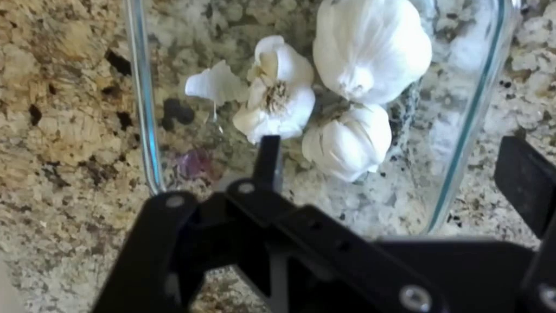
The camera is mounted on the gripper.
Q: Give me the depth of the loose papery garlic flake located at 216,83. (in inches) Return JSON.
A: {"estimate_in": 9.9}
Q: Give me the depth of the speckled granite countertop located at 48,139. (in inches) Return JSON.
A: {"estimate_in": 11.7}
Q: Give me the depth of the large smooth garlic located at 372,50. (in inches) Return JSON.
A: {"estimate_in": 7.5}
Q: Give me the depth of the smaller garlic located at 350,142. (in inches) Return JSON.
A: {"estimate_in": 8.5}
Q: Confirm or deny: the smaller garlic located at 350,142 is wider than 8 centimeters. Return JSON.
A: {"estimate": false}
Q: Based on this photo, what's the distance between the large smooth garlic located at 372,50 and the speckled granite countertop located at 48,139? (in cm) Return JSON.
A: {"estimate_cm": 25.5}
